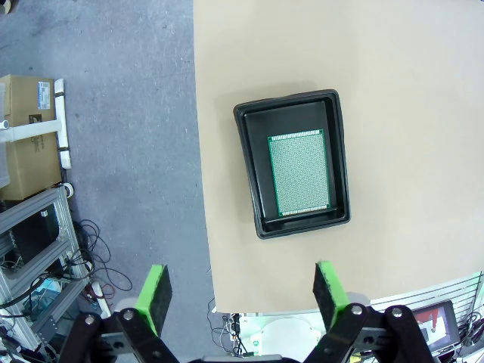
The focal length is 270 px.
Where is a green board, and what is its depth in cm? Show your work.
Pixel: (298, 154)
Edges: (295, 133), (306, 212)
Size in pixels = sqrt((306 - 295)**2 + (212 - 133)**2) = 80 px
Actual size ~ 11.9 cm
Distance = focal length * actual size / size in pixels = 270 * 11.9 / 80 = 40.2 cm
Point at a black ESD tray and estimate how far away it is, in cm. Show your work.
Pixel: (308, 111)
Edges: (247, 171), (344, 155)
Size in pixels = sqrt((344 - 247)**2 + (171 - 155)**2) = 98 px
Actual size ~ 13.3 cm
Distance = focal length * actual size / size in pixels = 270 * 13.3 / 98 = 36.6 cm
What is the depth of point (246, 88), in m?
0.357
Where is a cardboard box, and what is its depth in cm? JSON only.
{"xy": [32, 159], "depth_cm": 106.0}
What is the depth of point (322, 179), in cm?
38.7
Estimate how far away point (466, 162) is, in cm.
37.5
